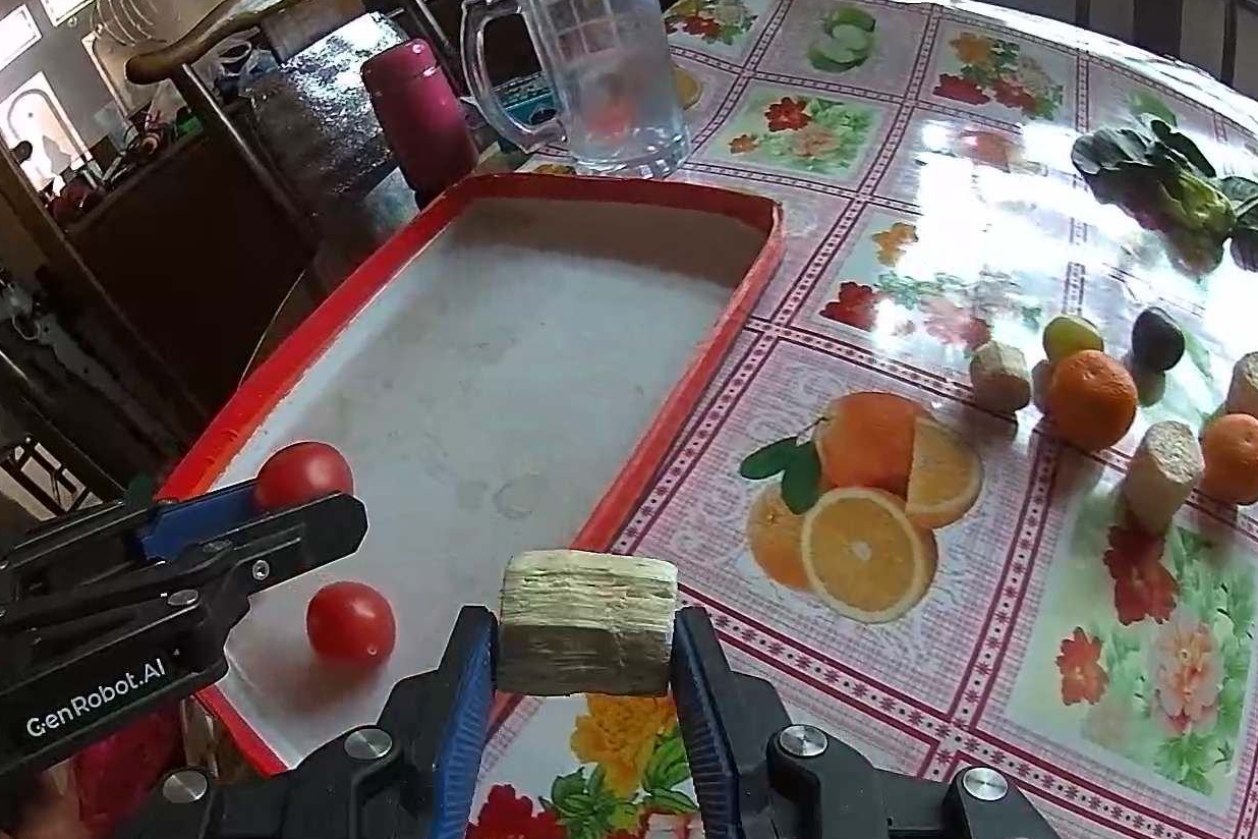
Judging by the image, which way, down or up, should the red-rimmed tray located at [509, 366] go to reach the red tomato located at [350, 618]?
down
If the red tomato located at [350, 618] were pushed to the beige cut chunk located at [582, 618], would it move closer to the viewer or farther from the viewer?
closer
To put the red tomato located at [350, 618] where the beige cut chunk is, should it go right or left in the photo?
right
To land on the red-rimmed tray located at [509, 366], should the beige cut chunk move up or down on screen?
up
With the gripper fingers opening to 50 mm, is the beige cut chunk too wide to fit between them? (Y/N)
N
